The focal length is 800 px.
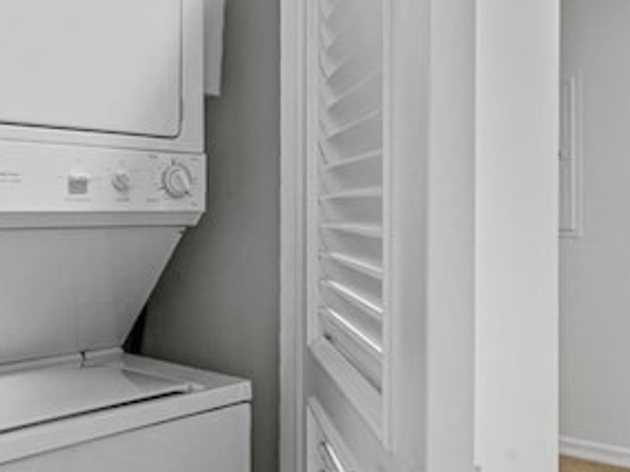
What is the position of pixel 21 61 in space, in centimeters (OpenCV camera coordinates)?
(-43, -26, 122)

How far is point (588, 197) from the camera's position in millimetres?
3396

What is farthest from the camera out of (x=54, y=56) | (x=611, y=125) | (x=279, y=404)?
(x=611, y=125)

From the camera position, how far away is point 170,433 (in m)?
1.34

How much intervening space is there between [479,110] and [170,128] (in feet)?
2.68

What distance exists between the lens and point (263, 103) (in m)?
1.53

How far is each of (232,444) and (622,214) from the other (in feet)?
7.91

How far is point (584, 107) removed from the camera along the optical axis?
338cm

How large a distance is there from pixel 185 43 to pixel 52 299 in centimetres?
51

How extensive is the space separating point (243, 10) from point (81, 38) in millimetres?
382

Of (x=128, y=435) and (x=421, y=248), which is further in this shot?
(x=128, y=435)

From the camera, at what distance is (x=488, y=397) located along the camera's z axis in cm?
196

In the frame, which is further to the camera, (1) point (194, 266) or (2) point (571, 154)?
(2) point (571, 154)

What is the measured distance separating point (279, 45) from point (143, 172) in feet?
1.11

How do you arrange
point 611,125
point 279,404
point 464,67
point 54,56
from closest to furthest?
1. point 464,67
2. point 54,56
3. point 279,404
4. point 611,125

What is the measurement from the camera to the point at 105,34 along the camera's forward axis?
131cm

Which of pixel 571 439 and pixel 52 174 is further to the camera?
pixel 571 439

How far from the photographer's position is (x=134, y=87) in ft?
4.45

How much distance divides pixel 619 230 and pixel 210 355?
7.41 feet

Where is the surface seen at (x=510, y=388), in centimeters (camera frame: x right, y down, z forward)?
(51, 39, 205)

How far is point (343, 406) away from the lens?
105cm

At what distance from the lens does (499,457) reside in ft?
6.61

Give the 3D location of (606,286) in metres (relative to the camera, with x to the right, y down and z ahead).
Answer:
(1.26, 0.22, 3.36)
